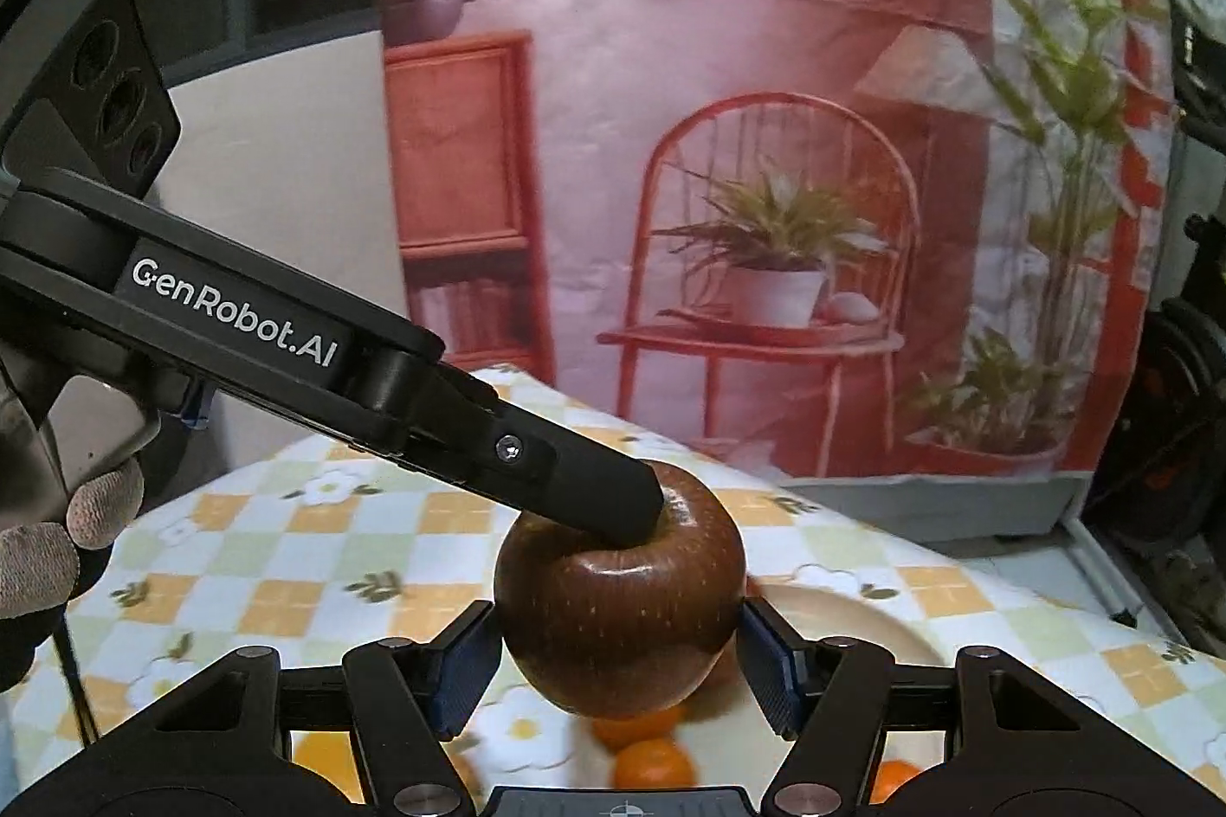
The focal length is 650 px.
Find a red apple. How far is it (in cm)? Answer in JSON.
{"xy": [616, 633], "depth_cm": 11.8}
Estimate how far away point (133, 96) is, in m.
0.12
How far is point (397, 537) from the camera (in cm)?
45.3
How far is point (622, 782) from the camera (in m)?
0.25
